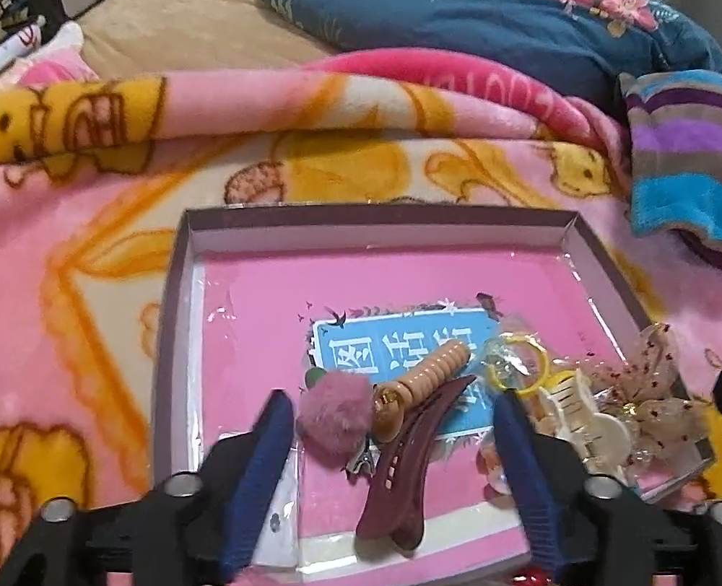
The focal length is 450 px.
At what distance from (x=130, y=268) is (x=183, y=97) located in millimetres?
150

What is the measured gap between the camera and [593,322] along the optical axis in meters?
0.31

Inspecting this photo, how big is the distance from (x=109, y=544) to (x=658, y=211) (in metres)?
0.39

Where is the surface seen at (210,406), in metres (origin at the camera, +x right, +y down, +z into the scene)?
(-0.082, 0.061, 0.226)

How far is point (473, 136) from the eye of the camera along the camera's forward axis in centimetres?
43.2

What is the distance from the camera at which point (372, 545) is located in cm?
18.9

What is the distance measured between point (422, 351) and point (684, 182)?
263mm

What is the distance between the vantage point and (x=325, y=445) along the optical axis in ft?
0.68

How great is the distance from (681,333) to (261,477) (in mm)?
368

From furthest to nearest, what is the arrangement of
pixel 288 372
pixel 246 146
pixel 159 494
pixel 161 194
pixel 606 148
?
pixel 606 148, pixel 246 146, pixel 161 194, pixel 288 372, pixel 159 494

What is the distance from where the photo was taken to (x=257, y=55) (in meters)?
0.58

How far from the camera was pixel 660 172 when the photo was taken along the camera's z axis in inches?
12.05

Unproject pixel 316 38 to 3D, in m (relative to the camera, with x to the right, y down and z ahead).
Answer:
(-0.079, -0.419, 0.647)

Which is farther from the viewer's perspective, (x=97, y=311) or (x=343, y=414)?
(x=97, y=311)

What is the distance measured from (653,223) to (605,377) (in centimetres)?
15.0

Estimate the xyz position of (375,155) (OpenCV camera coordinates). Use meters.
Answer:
(0.013, -0.126, 0.395)

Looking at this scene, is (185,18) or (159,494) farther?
(185,18)

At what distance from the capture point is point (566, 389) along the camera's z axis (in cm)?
22.3

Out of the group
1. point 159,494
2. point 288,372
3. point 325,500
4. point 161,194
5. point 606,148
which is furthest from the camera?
point 606,148

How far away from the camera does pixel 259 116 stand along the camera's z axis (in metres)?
0.36

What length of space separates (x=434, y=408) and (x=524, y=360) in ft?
0.22

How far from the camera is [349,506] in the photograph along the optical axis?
201 millimetres

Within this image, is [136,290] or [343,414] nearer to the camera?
[343,414]
